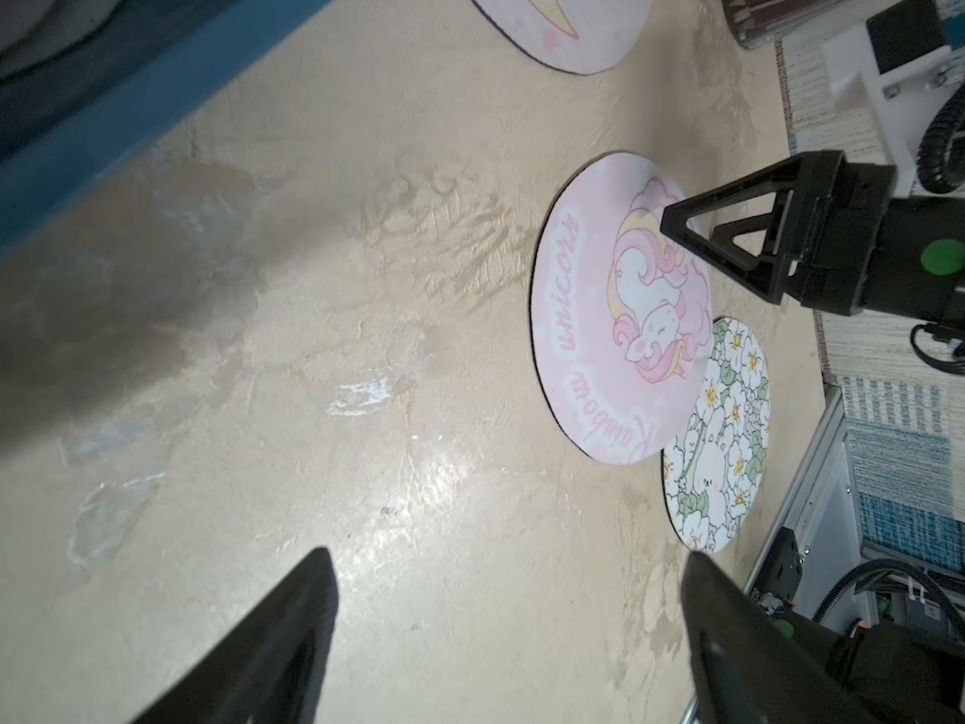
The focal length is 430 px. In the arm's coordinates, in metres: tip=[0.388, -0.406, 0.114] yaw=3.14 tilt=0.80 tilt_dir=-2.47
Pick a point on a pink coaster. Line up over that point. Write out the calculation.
Pink coaster: at (622, 312)
Spot straight below the gripper: (383, 473)
Error right in the image ≈ 0.142 m
Error up in the image ≈ 0.061 m
Image right, in the arm's axes = (cos(yaw), sin(yaw)) = (cos(3.14), sin(3.14)) = (-1.000, 0.002)
Image up, in the arm's axes = (-sin(yaw), cos(yaw)) = (-0.002, -1.000)
Move = error right · image right + error up · image up = 0.142 · (-1.000, 0.002) + 0.061 · (-0.002, -1.000) = (-0.142, -0.061) m
Target = tip + move = (0.388, -0.406) + (-0.142, -0.061) = (0.246, -0.467) m
Distance to move = √((-0.142)² + (-0.061)²) = 0.155 m
Lined up before moving (within 0.02 m)? 0.155 ≥ 0.02, so no
